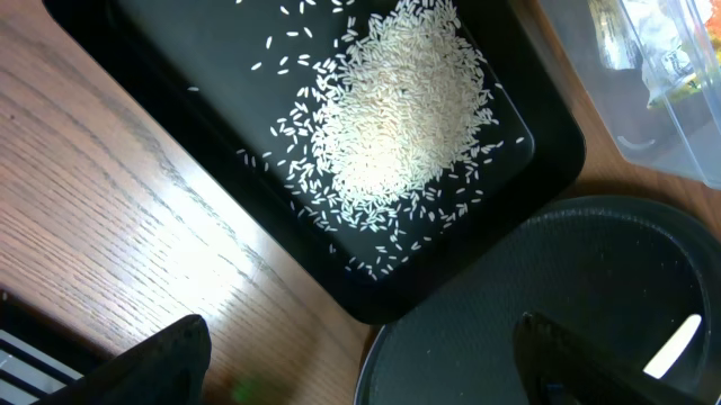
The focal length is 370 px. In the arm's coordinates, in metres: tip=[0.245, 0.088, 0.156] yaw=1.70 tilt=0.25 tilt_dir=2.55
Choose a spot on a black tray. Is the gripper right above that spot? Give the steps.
Black tray: at (139, 35)
Where the gripper would land: (324, 187)
Gap right in the image ≈ -0.106 m
Gap up in the image ≈ 0.094 m
Image right, in the arm's axes = (cos(yaw), sin(yaw)) = (cos(1.70), sin(1.70)) = (-0.129, 0.992)
Image up, in the arm's axes = (-sin(yaw), cos(yaw)) = (-0.992, -0.129)
Move = gap right · image right + gap up · image up = -0.106 · (-0.129, 0.992) + 0.094 · (-0.992, -0.129) = (-0.080, -0.117) m
New position = tip + move = (0.245, 0.088) + (-0.080, -0.117) = (0.165, -0.029) m
Length of the move = √((-0.080)² + (-0.117)²) = 0.142 m
Lined up (within 0.02 m)? 0.142 ≥ 0.02, so no
